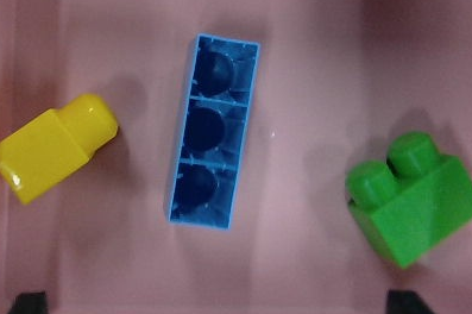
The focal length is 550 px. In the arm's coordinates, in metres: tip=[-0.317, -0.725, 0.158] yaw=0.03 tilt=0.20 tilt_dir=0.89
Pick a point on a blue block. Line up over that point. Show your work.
Blue block: at (222, 70)
Where the gripper would land: (173, 224)
Offset right in the image: about 0.028 m
Offset up in the image: about 0.078 m
Image right, in the arm's axes = (cos(yaw), sin(yaw)) = (cos(0.03), sin(0.03)) = (1.000, 0.030)
Image up, in the arm's axes = (-sin(yaw), cos(yaw)) = (-0.030, 1.000)
Move = offset right * image right + offset up * image up = 0.028 * (1.000, 0.030) + 0.078 * (-0.030, 1.000) = (0.026, 0.079) m
Goal = tip + move = (-0.317, -0.725) + (0.026, 0.079) = (-0.291, -0.646) m
Length of the move = sqrt(0.026^2 + 0.079^2) = 0.083 m
Lined up already (within 0.02 m)? 0.083 >= 0.02, so no
